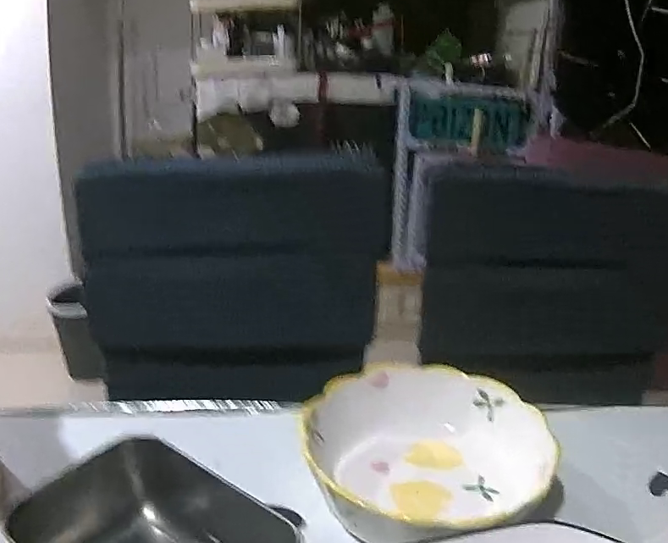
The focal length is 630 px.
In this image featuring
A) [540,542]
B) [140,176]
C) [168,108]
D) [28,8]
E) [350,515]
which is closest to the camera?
[540,542]

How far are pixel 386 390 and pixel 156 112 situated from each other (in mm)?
1982

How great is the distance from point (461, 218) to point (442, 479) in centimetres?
43.2

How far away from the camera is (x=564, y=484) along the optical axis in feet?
1.18

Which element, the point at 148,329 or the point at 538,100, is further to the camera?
the point at 538,100

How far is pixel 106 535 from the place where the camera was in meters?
0.30

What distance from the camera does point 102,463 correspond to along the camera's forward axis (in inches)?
12.13

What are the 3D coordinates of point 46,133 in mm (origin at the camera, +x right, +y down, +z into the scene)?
(-829, -440, 1691)

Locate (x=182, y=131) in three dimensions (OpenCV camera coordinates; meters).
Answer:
(-0.533, -0.514, 2.180)

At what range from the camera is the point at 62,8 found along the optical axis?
64.93 inches

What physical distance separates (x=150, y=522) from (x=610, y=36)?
5.755 ft

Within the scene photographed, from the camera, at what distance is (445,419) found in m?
0.39

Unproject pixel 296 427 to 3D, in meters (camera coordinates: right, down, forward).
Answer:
(-0.025, 0.103, 0.408)

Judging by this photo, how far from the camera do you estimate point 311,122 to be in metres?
1.83

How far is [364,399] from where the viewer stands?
386 mm

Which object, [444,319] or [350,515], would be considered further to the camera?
[444,319]

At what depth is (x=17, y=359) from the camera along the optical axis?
6.098 feet

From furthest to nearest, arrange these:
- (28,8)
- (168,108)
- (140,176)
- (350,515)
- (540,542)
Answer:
(168,108)
(28,8)
(140,176)
(350,515)
(540,542)

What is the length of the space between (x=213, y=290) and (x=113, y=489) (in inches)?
17.83

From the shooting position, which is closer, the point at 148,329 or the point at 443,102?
the point at 148,329

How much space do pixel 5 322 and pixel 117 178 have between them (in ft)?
4.90

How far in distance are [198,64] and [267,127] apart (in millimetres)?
281

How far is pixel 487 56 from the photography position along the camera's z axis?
1.82 m
